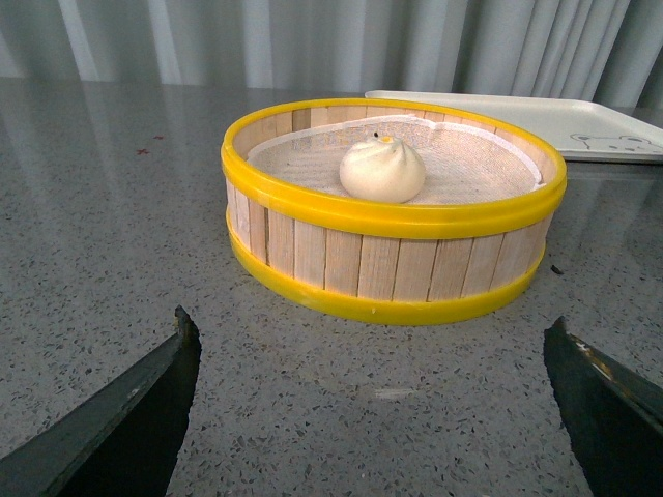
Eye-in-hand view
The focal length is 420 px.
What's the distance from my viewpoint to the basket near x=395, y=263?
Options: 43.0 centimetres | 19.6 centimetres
19.6 centimetres
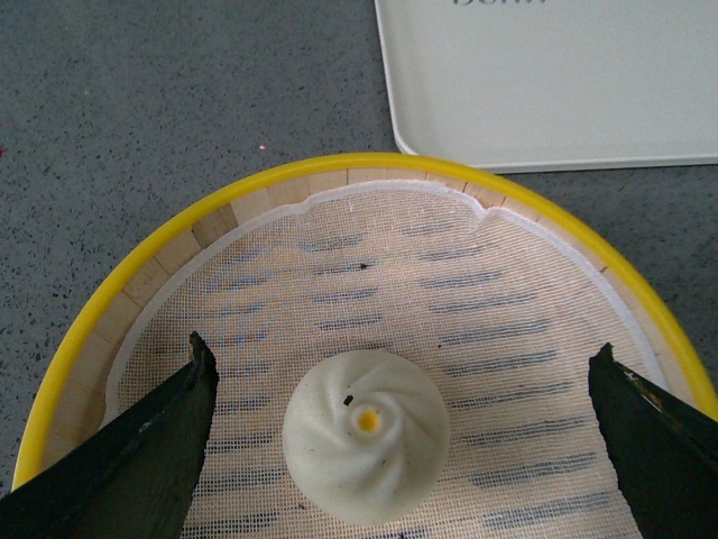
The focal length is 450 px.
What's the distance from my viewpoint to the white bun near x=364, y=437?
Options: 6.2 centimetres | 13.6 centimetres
13.6 centimetres
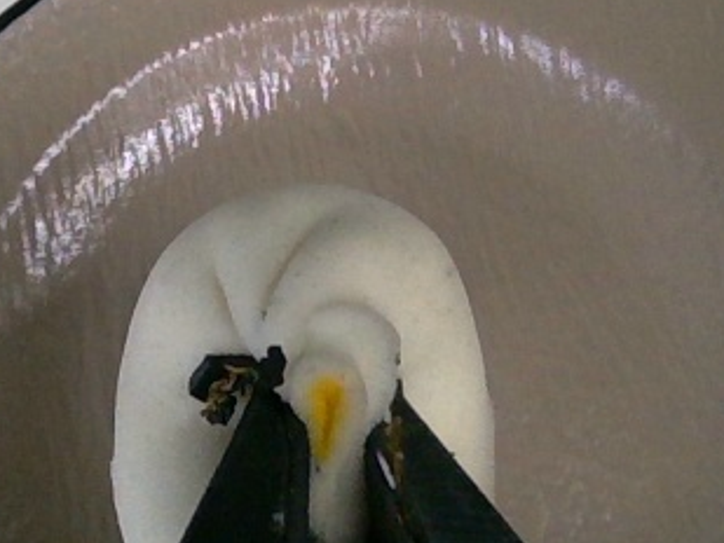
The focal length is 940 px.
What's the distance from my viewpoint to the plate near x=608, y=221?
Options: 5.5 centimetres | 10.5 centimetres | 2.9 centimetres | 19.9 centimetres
19.9 centimetres
